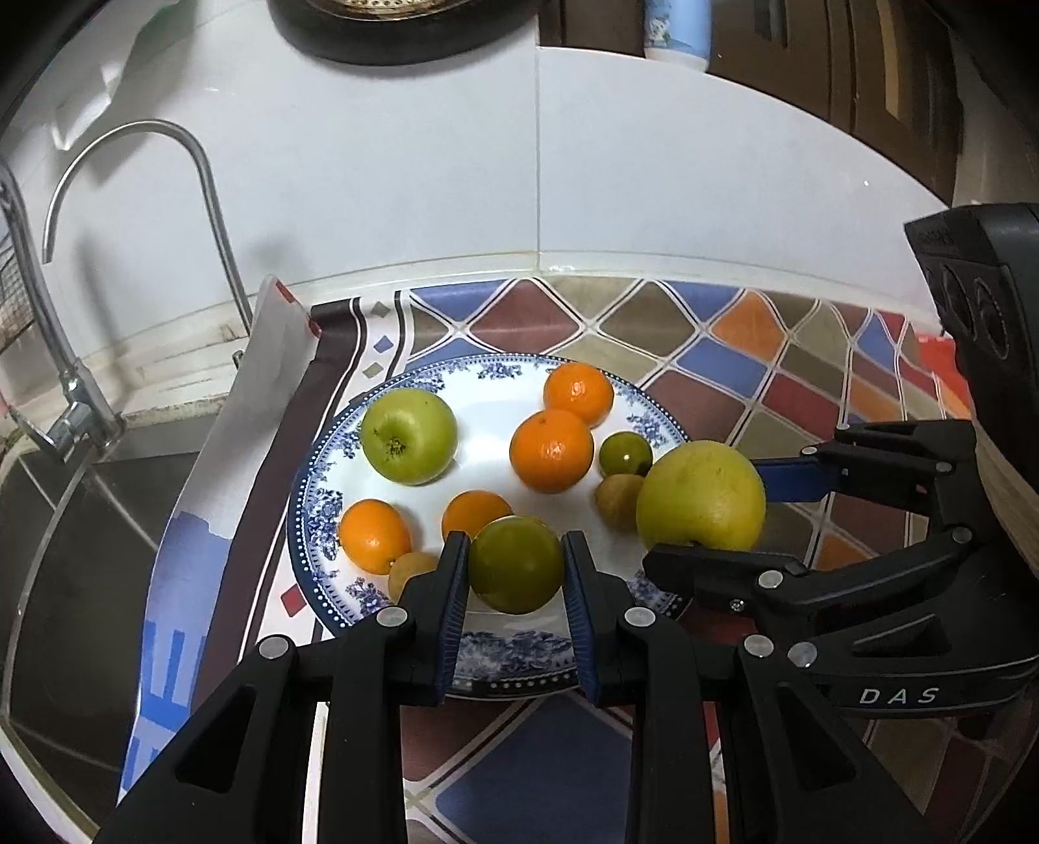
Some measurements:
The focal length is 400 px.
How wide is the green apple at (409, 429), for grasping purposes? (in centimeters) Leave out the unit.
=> 4.9
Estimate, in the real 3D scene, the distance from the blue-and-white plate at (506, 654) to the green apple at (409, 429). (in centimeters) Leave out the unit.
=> 10.9
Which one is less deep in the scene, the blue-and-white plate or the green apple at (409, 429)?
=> blue-and-white plate
